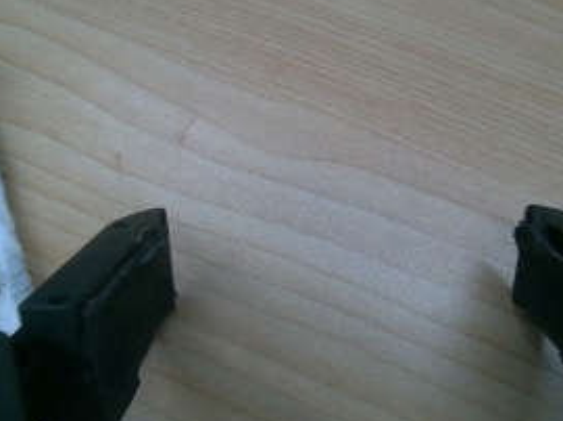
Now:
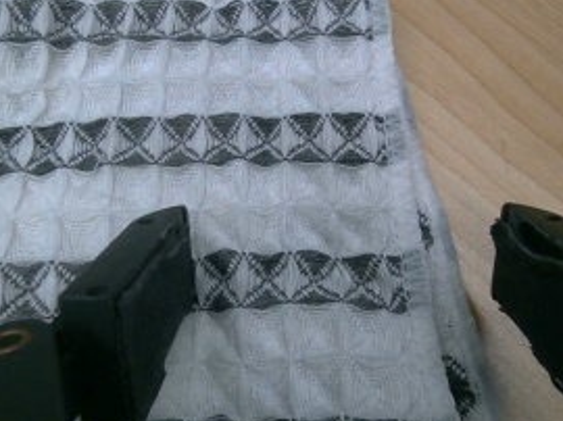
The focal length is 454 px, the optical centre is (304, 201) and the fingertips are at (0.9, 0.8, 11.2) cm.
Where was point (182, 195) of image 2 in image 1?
out of view
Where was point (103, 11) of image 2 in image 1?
out of view
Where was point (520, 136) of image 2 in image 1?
[136, 142]
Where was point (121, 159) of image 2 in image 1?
out of view
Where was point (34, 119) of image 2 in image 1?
out of view
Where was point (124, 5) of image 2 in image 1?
out of view
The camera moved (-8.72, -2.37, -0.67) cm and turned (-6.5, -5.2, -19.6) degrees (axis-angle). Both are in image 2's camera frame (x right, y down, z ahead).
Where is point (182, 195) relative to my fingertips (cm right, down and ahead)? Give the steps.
Match in image 1: out of view, so can't triangulate
Depth ≈ 11.5 cm
Right of the camera = (x - centre x) × depth / focal length = (182 - 304) × 11.5 / 454 = -3.1 cm
Down from the camera = (y - centre y) × depth / focal length = (195 - 201) × 11.5 / 454 = -0.2 cm
From the fingertips = (right, down, depth) - fingertips = (-3.1, -0.2, 11.5) - (0.9, 0.8, 11.2) = (-4.0, -1.0, 0.3) cm
Between the fingers? maybe
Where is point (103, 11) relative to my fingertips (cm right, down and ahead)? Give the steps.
Match in image 1: out of view, so can't triangulate
Depth ≈ 12.8 cm
Right of the camera = (x - centre x) × depth / focal length = (103 - 304) × 12.8 / 454 = -5.7 cm
Down from the camera = (y - centre y) × depth / focal length = (11 - 201) × 12.8 / 454 = -5.4 cm
From the fingertips = (right, down, depth) - fingertips = (-5.7, -5.4, 12.8) - (0.9, 0.8, 11.2) = (-6.6, -6.2, 1.6) cm
Between the fingers? no
